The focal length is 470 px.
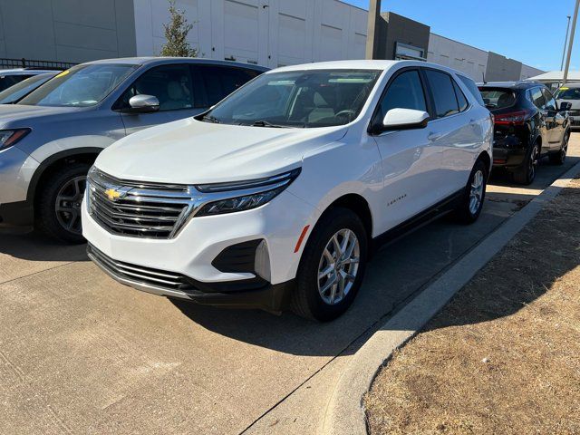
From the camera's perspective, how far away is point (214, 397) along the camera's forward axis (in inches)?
103

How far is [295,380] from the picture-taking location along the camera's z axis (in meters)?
2.77

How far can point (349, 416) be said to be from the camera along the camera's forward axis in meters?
2.30

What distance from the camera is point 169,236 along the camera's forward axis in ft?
9.00

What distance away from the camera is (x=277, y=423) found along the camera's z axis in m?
2.41

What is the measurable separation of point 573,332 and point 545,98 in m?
7.43

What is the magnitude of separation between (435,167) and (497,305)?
58.8 inches

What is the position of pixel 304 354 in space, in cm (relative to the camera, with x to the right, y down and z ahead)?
(10, 89, 302)

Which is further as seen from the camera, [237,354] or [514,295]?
[514,295]

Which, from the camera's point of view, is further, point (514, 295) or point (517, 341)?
point (514, 295)

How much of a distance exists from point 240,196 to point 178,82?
11.9 ft

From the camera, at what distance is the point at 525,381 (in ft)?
8.57

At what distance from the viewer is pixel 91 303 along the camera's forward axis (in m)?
3.66

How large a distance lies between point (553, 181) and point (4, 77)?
10.7 m

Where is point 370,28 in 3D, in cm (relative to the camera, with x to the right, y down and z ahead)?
(167, -394, 975)

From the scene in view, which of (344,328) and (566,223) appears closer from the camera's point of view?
(344,328)

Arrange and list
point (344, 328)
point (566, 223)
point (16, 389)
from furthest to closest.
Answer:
point (566, 223) → point (344, 328) → point (16, 389)

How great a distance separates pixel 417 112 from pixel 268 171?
1.45 metres

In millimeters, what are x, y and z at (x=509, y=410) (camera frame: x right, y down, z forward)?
(1118, 984, 2381)

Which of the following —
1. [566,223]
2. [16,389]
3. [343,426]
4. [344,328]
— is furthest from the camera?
[566,223]

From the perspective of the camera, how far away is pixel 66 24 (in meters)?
20.3

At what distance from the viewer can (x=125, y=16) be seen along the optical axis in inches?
874

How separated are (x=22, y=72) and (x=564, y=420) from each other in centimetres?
1045
